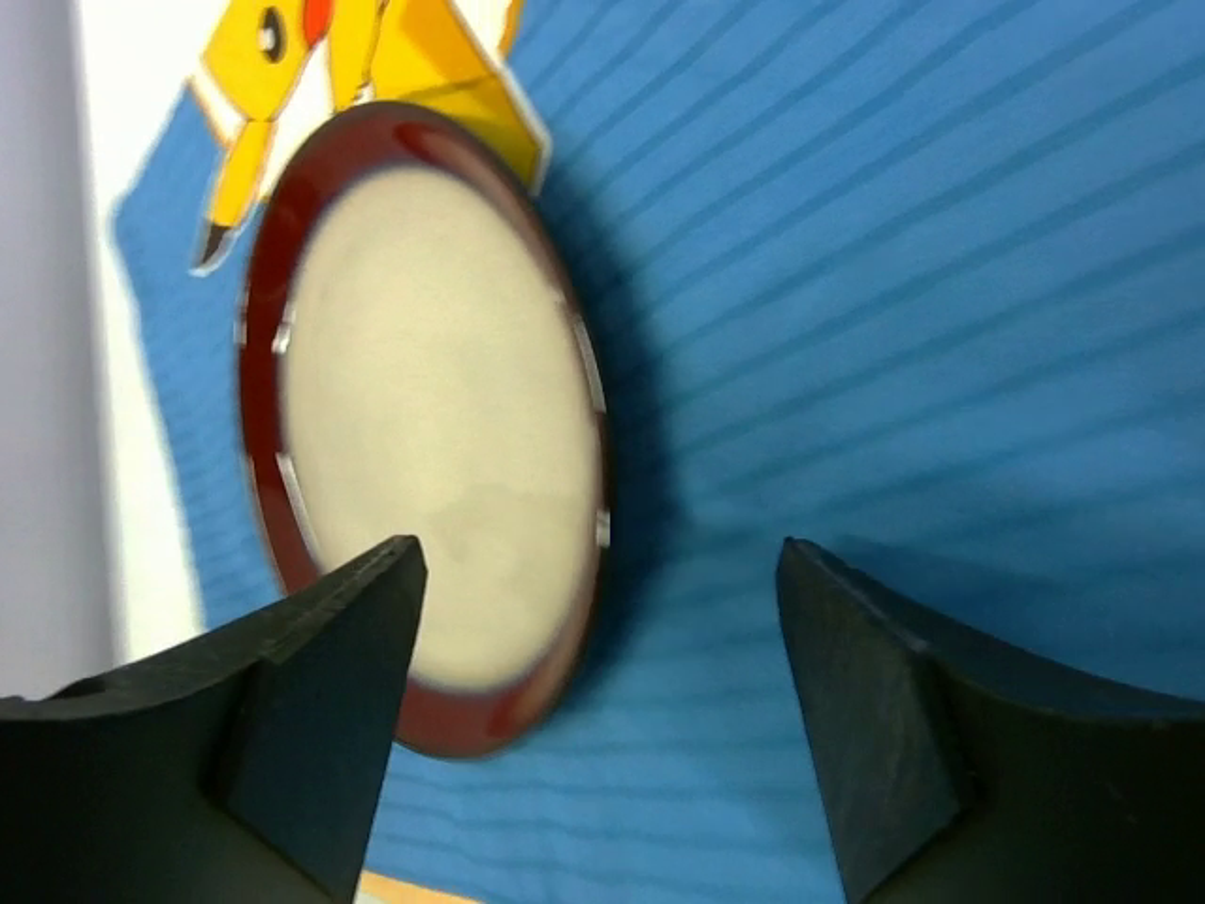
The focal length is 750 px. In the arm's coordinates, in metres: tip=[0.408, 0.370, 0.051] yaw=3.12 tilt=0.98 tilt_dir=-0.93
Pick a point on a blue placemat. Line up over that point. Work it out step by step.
Blue placemat: pixel (885, 240)
Going straight down, the gripper lands at: (702, 520)
Gap right in the picture ≈ 0.042 m
Gap up in the picture ≈ 0.060 m
Picture right, in the arm's axes = (cos(yaw), sin(yaw)) = (cos(3.12), sin(3.12)) = (-1.000, 0.022)
Picture up, in the arm's axes = (-sin(yaw), cos(yaw)) = (-0.022, -1.000)
Move = gap right * picture right + gap up * picture up = 0.042 * (-1.000, 0.022) + 0.060 * (-0.022, -1.000) = (-0.043, -0.059) m
Target = tip + move = (0.408, 0.370) + (-0.043, -0.059) = (0.365, 0.311) m
Distance to move = sqrt((-0.043)^2 + (-0.059)^2) = 0.073 m
Lined up before the move (within 0.02 m)? 0.073 >= 0.02, so no
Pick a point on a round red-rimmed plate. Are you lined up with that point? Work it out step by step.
Round red-rimmed plate: pixel (445, 720)
Going straight down, the gripper lands at: (702, 520)
Gap right in the picture ≈ -0.091 m
Gap up in the picture ≈ -0.079 m
Picture right, in the arm's axes = (cos(yaw), sin(yaw)) = (cos(3.12), sin(3.12)) = (-1.000, 0.022)
Picture up, in the arm's axes = (-sin(yaw), cos(yaw)) = (-0.022, -1.000)
Move = gap right * picture right + gap up * picture up = -0.091 * (-1.000, 0.022) + (-0.079) * (-0.022, -1.000) = (0.093, 0.077) m
Target = tip + move = (0.408, 0.370) + (0.093, 0.077) = (0.501, 0.447) m
Distance to move = sqrt(0.093^2 + 0.077^2) = 0.121 m
Lined up (within 0.02 m)? 0.121 >= 0.02, so no
